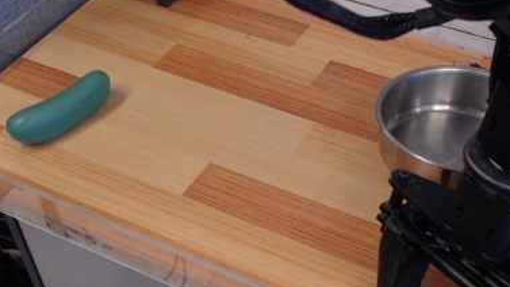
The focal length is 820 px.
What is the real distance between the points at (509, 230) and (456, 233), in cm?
2.7
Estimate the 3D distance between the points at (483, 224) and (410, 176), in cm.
5.2
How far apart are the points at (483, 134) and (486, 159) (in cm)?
1.0
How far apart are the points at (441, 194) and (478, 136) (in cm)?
5.3
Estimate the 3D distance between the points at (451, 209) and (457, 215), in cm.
0.4
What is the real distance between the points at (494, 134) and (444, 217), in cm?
5.8
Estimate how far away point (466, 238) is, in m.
0.350
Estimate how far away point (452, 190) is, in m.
0.379
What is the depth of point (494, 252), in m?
0.342
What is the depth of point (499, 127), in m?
0.317
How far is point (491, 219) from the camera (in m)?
0.336
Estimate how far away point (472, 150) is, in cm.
32.9
